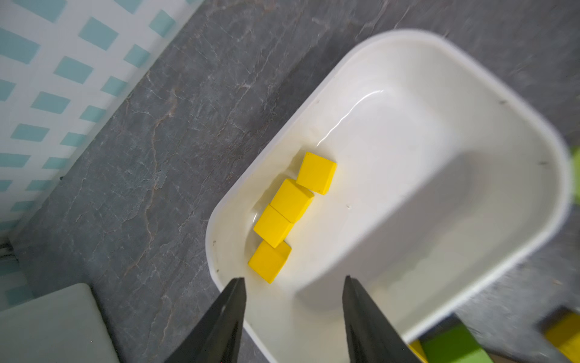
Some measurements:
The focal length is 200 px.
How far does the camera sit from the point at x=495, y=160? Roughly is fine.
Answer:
About 0.15 m.
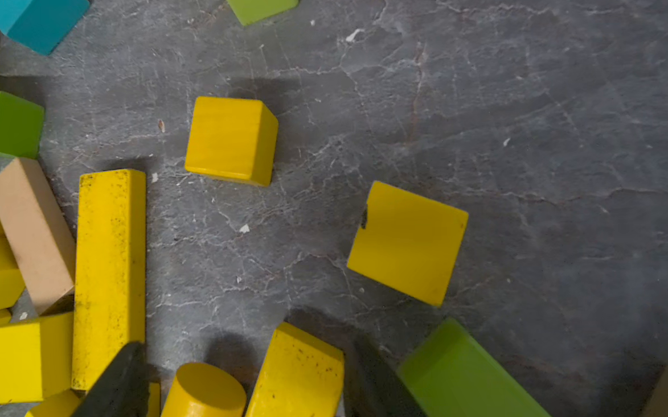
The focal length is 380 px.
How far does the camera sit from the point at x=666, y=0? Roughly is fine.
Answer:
About 0.17 m.
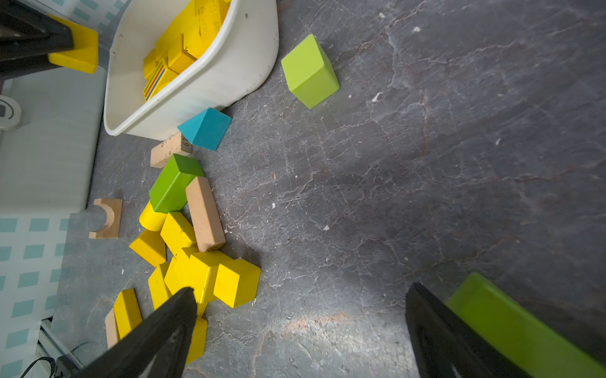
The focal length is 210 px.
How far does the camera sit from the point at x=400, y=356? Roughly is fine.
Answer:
About 0.12 m.
